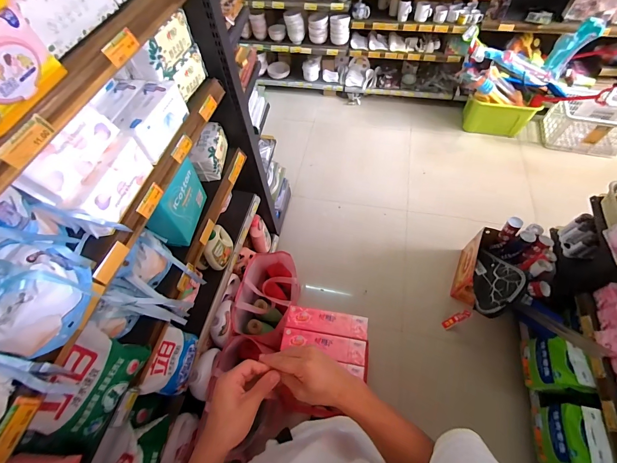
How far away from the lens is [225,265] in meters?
1.188

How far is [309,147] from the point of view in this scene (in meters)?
2.172

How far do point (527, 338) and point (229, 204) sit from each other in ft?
4.956

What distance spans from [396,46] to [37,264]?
245.3 cm

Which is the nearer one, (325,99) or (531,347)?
(531,347)

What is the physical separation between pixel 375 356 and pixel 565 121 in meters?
1.937

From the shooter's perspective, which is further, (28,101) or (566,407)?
(566,407)

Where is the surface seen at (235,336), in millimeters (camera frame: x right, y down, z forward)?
(-302, 436, 1203)

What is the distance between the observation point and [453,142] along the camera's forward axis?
2130 mm

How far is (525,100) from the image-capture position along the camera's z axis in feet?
6.564

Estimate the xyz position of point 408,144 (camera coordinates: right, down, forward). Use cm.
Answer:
(76.7, -66.5, 222.5)

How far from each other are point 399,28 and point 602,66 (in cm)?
136.5

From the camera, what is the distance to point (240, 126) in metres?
1.103

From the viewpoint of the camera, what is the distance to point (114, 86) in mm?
755

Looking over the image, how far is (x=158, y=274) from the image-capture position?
86.0cm

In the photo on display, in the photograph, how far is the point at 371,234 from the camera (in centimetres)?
182.6

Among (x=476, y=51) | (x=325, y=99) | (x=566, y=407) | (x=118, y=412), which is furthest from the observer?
(x=325, y=99)

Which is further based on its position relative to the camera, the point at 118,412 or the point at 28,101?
the point at 118,412

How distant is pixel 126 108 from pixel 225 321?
83.5 cm

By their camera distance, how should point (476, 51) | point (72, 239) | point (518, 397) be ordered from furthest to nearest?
point (476, 51), point (518, 397), point (72, 239)

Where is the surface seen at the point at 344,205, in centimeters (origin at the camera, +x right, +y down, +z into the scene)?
(23.7, -17.1, 190.6)

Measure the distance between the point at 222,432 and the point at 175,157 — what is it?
25.81 inches

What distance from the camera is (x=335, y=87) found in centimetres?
240.9
